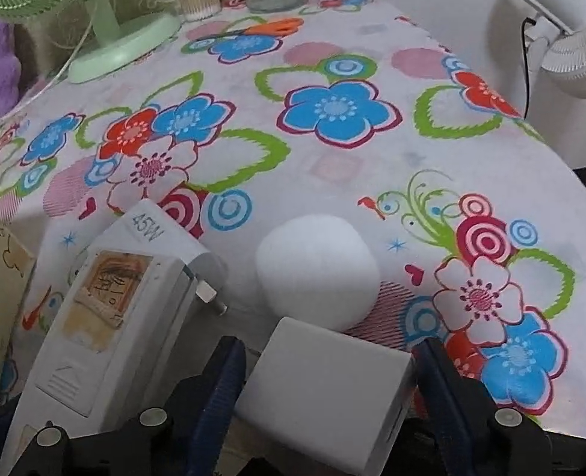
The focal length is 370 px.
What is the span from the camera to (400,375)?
93mm

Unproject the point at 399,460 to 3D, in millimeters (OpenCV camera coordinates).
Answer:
(34, 74, 103)

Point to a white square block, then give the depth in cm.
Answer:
[328,399], 9.5 cm

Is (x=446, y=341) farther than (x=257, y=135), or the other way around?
(x=257, y=135)

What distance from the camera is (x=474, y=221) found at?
163mm

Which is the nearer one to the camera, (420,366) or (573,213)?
(420,366)

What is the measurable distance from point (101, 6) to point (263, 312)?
468 millimetres

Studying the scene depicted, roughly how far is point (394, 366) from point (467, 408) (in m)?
0.03

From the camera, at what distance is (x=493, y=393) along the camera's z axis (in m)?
0.12

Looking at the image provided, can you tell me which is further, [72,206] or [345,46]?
[345,46]

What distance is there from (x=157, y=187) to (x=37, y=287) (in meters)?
0.10

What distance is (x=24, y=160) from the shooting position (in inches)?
11.76

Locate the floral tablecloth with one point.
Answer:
[334,176]

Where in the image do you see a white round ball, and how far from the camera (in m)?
(316, 272), 0.141 m

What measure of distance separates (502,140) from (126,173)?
0.25m

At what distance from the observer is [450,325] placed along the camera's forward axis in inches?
5.29

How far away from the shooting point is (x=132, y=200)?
0.706ft

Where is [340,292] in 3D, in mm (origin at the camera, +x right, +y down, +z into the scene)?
(18, 20, 135)

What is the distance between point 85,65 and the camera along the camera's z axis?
1.265 ft

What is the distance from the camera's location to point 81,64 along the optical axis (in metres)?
0.39
